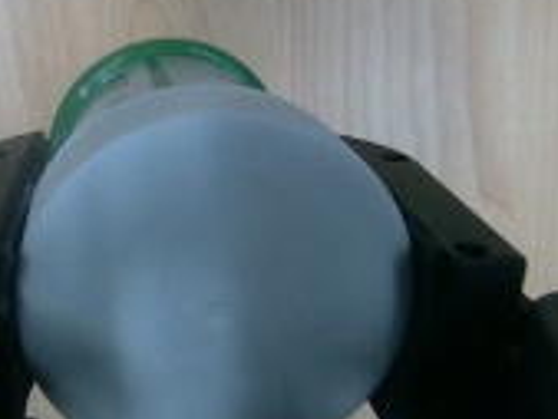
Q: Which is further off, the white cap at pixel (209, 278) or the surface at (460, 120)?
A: surface at (460, 120)
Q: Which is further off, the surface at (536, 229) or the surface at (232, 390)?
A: surface at (536, 229)
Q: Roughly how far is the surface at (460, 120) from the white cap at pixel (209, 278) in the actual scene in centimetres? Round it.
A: 22
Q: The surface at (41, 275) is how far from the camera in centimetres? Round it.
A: 7
